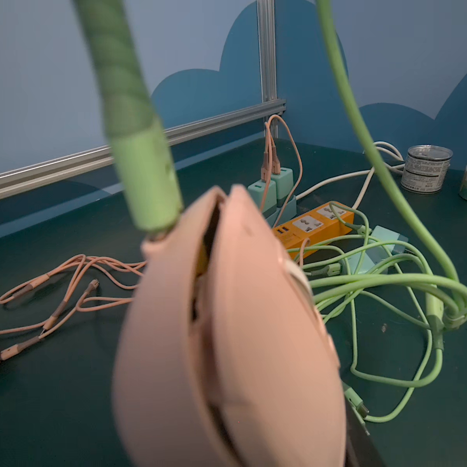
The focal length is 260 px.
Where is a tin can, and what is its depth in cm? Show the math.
Position in the image: (429, 159)
Opposite edges: (420, 192), (431, 145)
Size in pixels = √((431 - 420)² + (192 - 145)²) = 48 px
Actual size ≈ 8.4 cm
Distance = focal length · actual size / size in pixels = 260 · 8.4 / 48 = 45.5 cm
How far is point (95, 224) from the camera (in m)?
0.43
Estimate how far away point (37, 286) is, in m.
0.32
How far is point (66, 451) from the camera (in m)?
0.19
